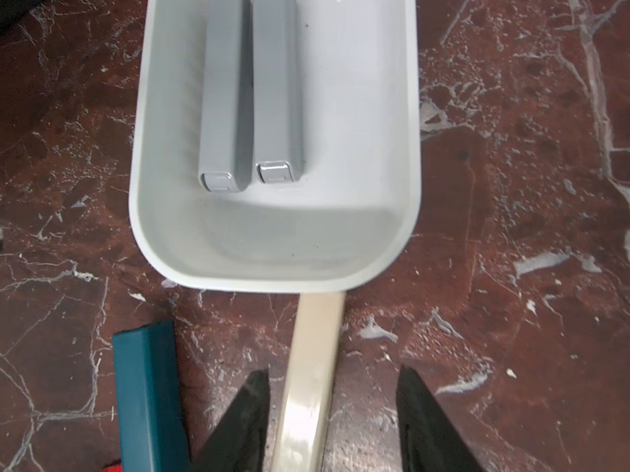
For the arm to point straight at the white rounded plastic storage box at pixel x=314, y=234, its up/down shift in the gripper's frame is 3.5 centimeters down.
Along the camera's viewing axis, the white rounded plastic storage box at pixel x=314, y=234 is 23.3 centimeters out.
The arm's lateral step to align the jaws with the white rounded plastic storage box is 1.3 centimeters left.
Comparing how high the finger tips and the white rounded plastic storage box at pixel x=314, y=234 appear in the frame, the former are lower.
